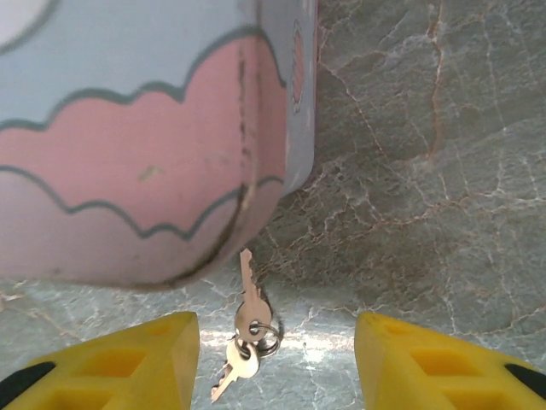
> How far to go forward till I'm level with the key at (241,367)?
I'd say 1.2cm.
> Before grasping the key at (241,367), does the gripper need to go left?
yes
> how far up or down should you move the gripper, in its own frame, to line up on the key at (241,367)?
It's 3.2cm down in the gripper's frame.
